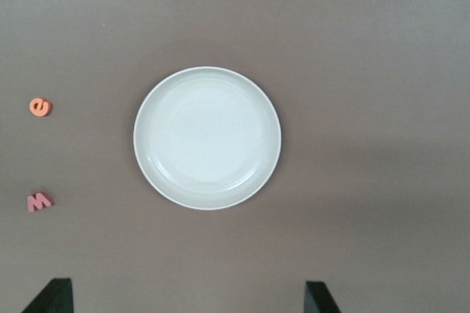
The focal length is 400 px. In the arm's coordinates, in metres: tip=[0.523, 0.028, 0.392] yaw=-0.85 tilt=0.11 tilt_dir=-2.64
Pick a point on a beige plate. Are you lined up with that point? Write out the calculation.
Beige plate: at (207, 137)
Where the gripper would land: (214, 127)
Error right in the image: about -0.010 m
Error up in the image: about -0.015 m
Image right, in the arm's axes = (cos(yaw), sin(yaw)) = (cos(-0.85), sin(-0.85)) = (0.660, -0.751)
Image up, in the arm's axes = (-sin(yaw), cos(yaw)) = (0.751, 0.660)
Move = error right * image right + error up * image up = -0.010 * (0.660, -0.751) + (-0.015) * (0.751, 0.660) = (-0.018, -0.002) m
New position = tip + move = (0.523, 0.028) + (-0.018, -0.002) = (0.505, 0.026) m
Distance to move = sqrt((-0.018)^2 + (-0.002)^2) = 0.018 m
Lined up (within 0.02 m)? 0.018 < 0.02, so yes
